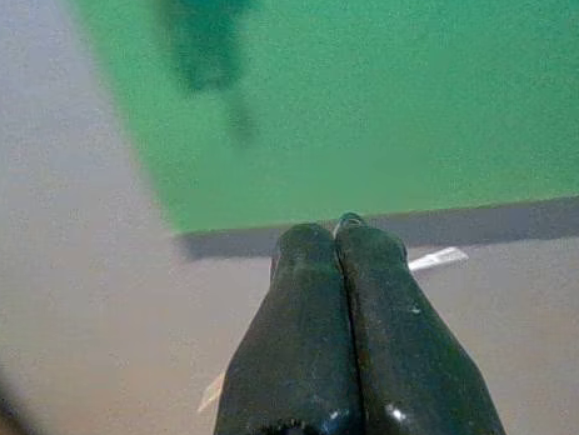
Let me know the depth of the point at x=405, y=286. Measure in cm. 7.1 centimeters
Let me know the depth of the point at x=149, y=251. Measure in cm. 45.1 centimeters
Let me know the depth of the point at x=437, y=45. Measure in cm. 30.1 centimeters
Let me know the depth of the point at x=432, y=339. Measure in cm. 6.2 centimeters
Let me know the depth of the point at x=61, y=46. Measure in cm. 33.0 centimeters
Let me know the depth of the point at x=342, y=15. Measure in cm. 29.6 centimeters
